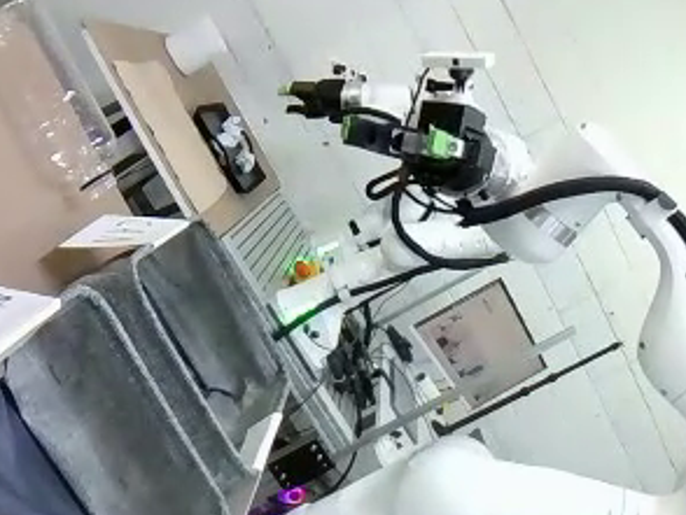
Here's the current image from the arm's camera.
Operator: What's the depth of the spot at (533,110) in this frame? Use centimeters. Answer in JSON.
Robot: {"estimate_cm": 347}
Operator: Please report the distance between the lens and the spot at (540,64). Use centimeters. Answer in JSON.
Robot: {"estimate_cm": 344}
Operator: Which lies at the greater depth: the spot at (628,8) or the spot at (260,336)? Answer in JSON.
Robot: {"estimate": "spot at (628,8)"}
Operator: How far away from the viewer does the spot at (551,511) sit? Use centimeters. Answer in JSON.
Robot: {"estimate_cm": 84}
Operator: In three-dimensional space, how far apart are the spot at (453,292) and the spot at (540,64)? Use centimeters. Answer in JSON.
Robot: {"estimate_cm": 111}
Operator: Is the spot at (390,425) further back in the scene than the spot at (453,292)? Answer in JSON.
Robot: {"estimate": false}
Operator: how far away is the spot at (628,8) from the spot at (533,110)
Use centimeters. Answer in JSON.
Robot: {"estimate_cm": 61}
